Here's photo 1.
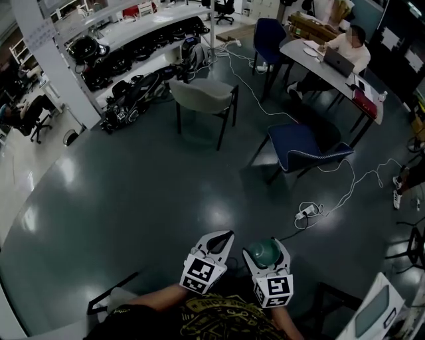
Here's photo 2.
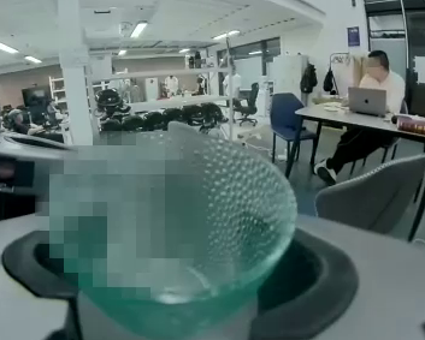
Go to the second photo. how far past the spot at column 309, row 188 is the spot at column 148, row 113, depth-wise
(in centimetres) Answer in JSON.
{"answer_cm": 51}

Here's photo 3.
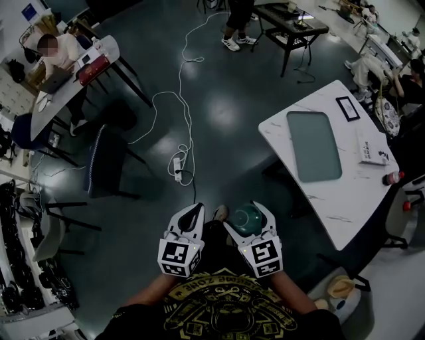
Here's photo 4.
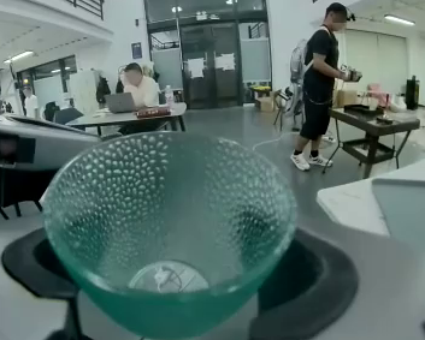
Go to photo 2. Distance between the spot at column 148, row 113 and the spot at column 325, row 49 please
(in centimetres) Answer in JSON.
{"answer_cm": 455}

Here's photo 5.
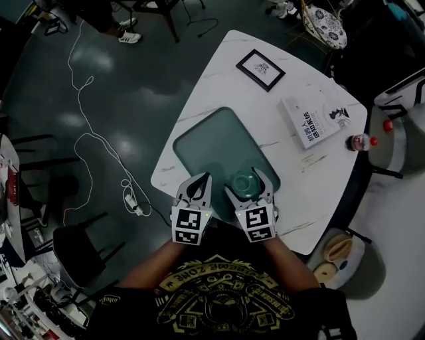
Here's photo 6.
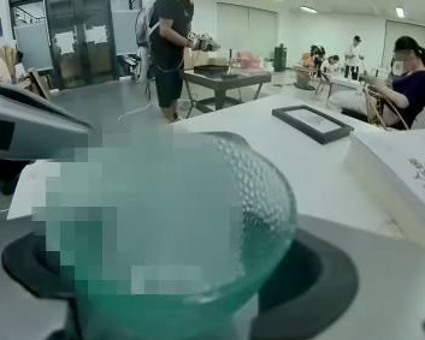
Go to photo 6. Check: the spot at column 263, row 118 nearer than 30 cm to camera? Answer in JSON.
{"answer": false}

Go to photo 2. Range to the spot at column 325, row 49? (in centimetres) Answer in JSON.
{"answer_cm": 369}

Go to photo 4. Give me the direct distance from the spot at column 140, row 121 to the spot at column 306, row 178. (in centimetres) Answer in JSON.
{"answer_cm": 165}

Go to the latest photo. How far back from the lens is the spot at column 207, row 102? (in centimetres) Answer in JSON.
{"answer_cm": 170}

